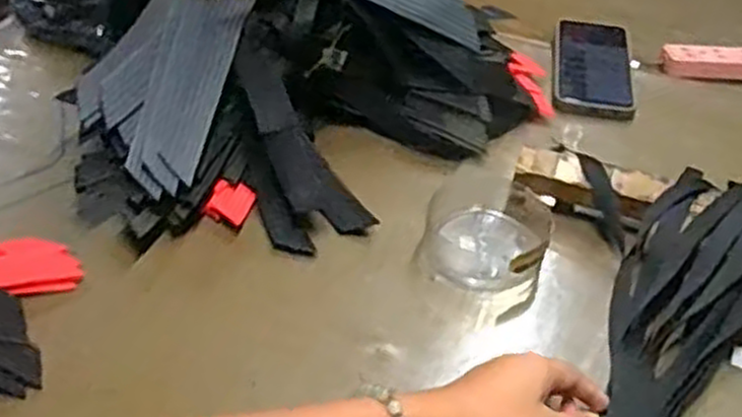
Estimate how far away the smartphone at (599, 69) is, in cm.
85.5
